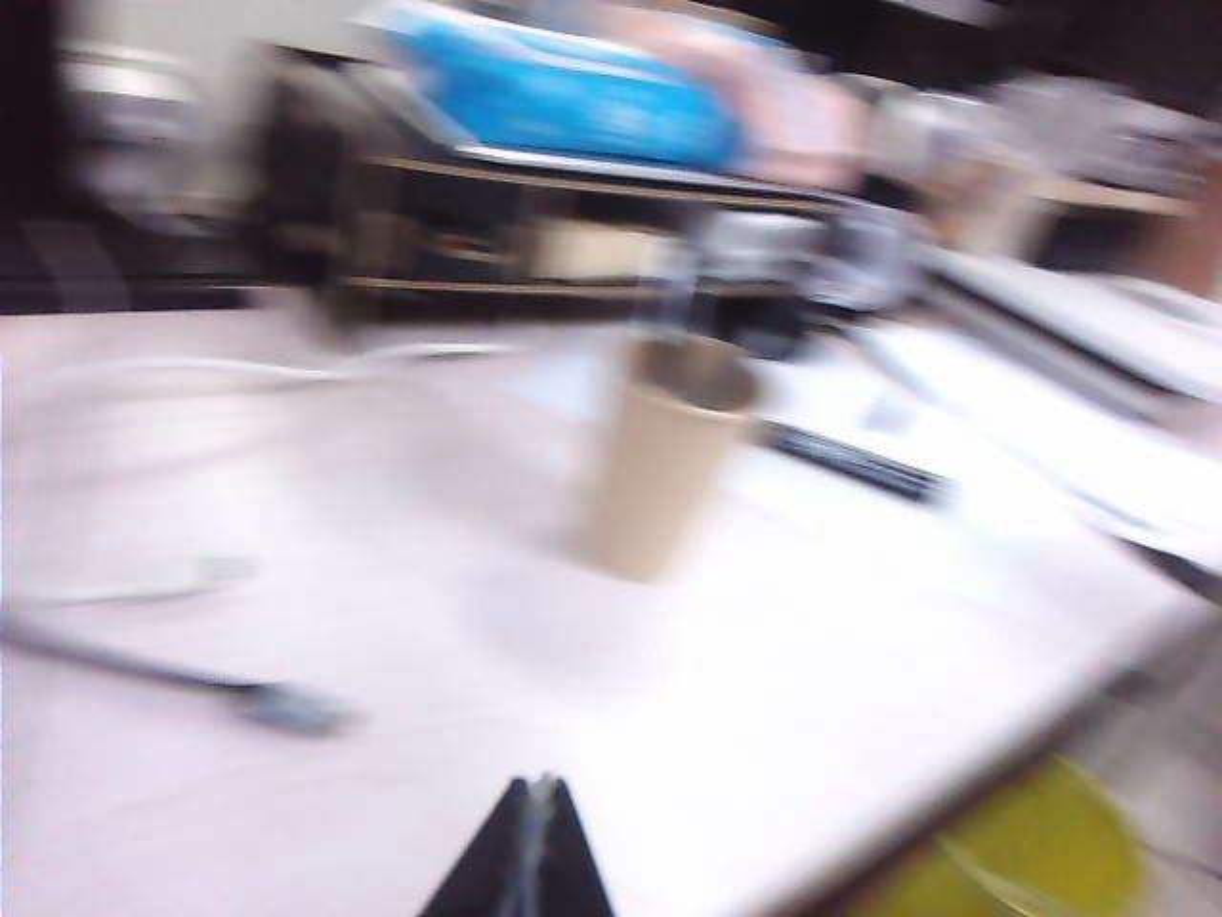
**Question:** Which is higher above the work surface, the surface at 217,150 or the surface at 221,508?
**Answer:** surface at 217,150

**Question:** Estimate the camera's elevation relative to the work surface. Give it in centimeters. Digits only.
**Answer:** 23.1

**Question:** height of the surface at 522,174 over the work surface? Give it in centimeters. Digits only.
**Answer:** 10.8

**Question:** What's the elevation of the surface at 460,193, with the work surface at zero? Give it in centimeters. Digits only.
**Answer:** 9.4

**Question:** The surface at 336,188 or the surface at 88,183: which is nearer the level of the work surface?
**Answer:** surface at 88,183

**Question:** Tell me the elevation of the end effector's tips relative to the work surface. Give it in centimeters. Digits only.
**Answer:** 15.0

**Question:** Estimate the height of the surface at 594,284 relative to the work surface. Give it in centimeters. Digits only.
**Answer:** 3.9

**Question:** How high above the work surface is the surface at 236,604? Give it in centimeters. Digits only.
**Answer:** 0.0

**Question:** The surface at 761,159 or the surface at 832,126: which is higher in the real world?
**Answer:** surface at 832,126

